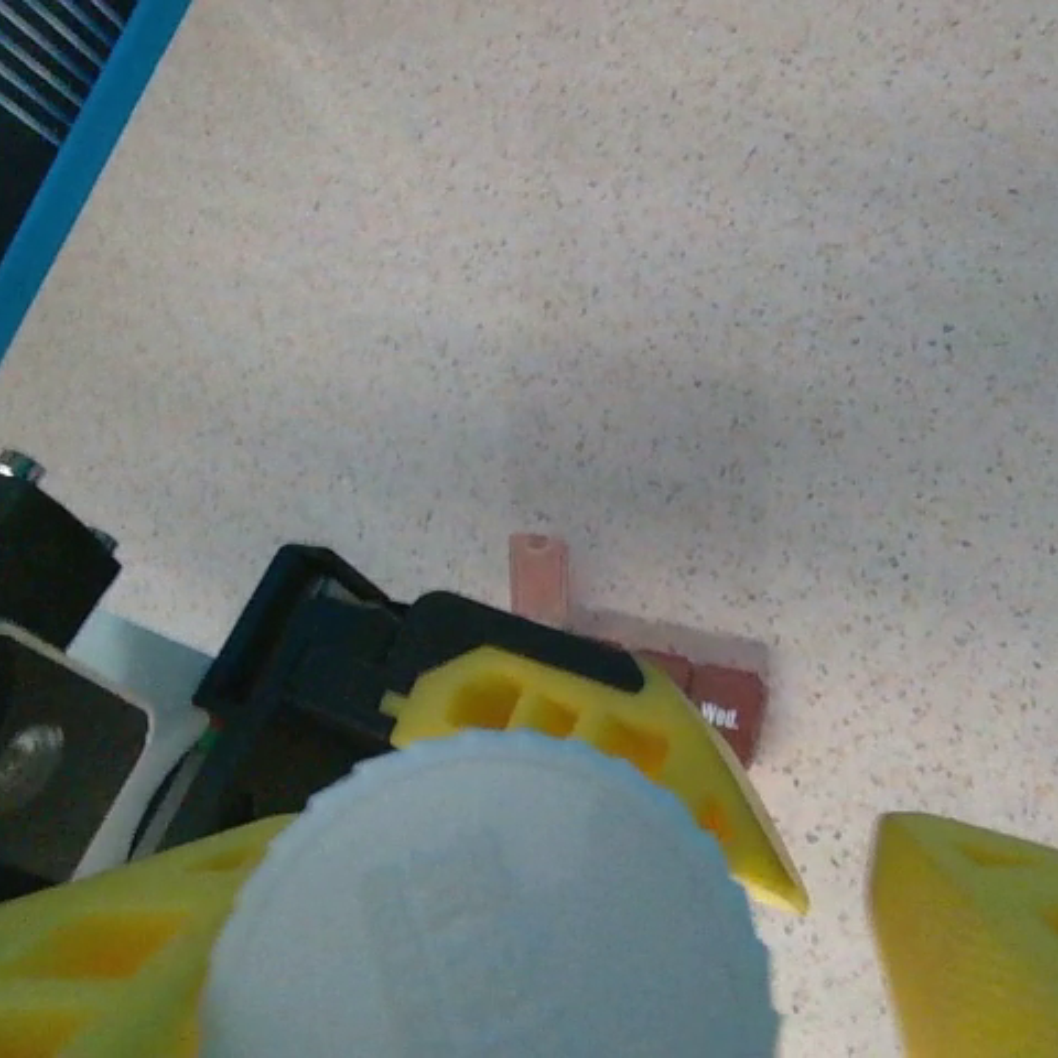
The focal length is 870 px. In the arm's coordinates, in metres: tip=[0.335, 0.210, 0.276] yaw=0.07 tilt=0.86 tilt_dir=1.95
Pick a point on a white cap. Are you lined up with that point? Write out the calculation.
White cap: pixel (490, 904)
Where the gripper would land, going straight down: (602, 858)
Offset right in the image ~ 0.003 m
Offset up in the image ~ -0.003 m
Image right, in the arm's axes = (cos(yaw), sin(yaw)) = (cos(0.07), sin(0.07)) = (0.998, 0.070)
Image up, in the arm's axes = (-sin(yaw), cos(yaw)) = (-0.070, 0.998)
Move = offset right * image right + offset up * image up = 0.003 * (0.998, 0.070) + (-0.003) * (-0.070, 0.998) = (0.003, -0.003) m
Target = tip + move = (0.335, 0.210) + (0.003, -0.003) = (0.338, 0.207) m
Length of the move = sqrt(0.003**2 + (-0.003)**2) = 0.004 m
Lined up (within 0.02 m)? 0.004 < 0.02, so yes
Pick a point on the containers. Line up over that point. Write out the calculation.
Containers: pixel (732, 699)
Where the gripper would land, going straight down: (602, 858)
Offset right in the image ~ -0.031 m, ignoring height (the point only appears right of the landing spot because of the viewpoint)
Offset up in the image ~ 0.055 m
Image right, in the arm's axes = (cos(yaw), sin(yaw)) = (cos(0.07), sin(0.07)) = (0.998, 0.070)
Image up, in the arm's axes = (-sin(yaw), cos(yaw)) = (-0.070, 0.998)
Move = offset right * image right + offset up * image up = -0.031 * (0.998, 0.070) + 0.055 * (-0.070, 0.998) = (-0.035, 0.053) m
Target = tip + move = (0.335, 0.210) + (-0.035, 0.053) = (0.300, 0.263) m
Length of the move = sqrt((-0.035)**2 + 0.053**2) = 0.064 m
Lined up before the move (within 0.02 m)? 0.064 >= 0.02, so no
